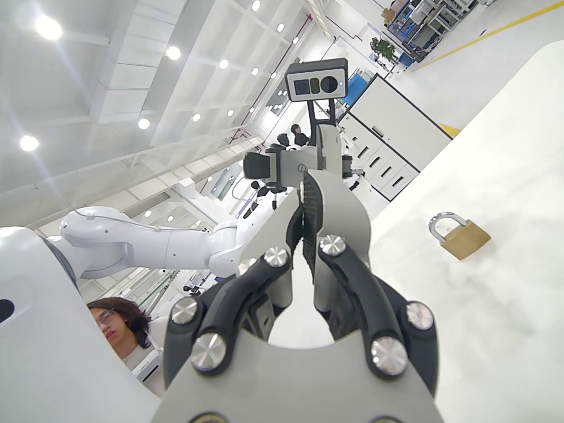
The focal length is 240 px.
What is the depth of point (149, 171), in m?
4.961
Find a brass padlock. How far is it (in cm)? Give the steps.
Position in the image: (467, 238)
Edges: (445, 248), (467, 220)
Apparent size = sqrt((467 - 445)**2 + (248 - 220)**2) = 36 px
Real size ~ 4.1 cm
Distance from the camera = focal length * real size / apparent size = 240 * 4.1 / 36 = 27.3 cm
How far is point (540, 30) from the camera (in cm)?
191.0
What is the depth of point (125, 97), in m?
3.479
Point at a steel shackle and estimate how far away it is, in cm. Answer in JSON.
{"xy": [437, 217], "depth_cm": 28.1}
